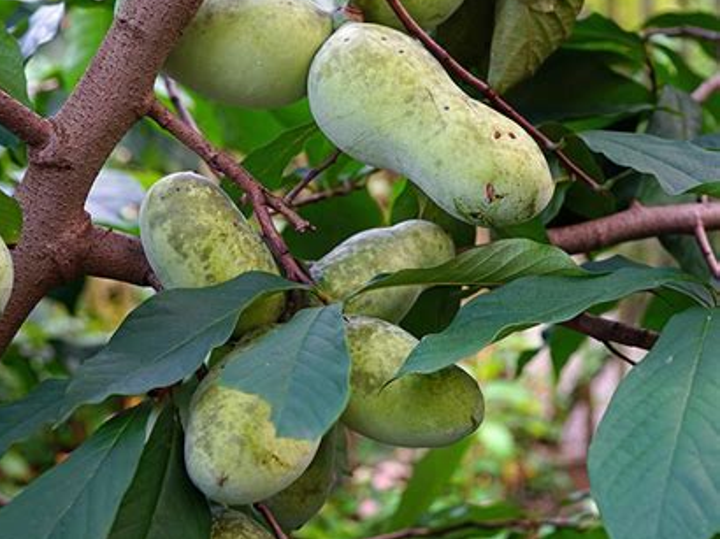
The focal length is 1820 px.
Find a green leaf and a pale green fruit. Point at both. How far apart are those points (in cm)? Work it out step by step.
Green leaf: at (529, 311), depth ≈ 75.8 cm
Pale green fruit: at (425, 127), depth ≈ 81.1 cm
Offset in the image plane ≈ 8.9 cm
Depth offset = 81.1 − 75.8 = 5.3 cm
Total distance = √(offset in the image plane² + depth offset²) = √(8.9² + 5.3²) = 10.4 cm
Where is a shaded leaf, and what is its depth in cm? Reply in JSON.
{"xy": [297, 371], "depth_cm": 71.8}
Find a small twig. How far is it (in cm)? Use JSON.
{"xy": [244, 183], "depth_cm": 81.8}
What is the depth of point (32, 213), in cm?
82.9
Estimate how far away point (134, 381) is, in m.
0.736
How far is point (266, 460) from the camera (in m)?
0.738
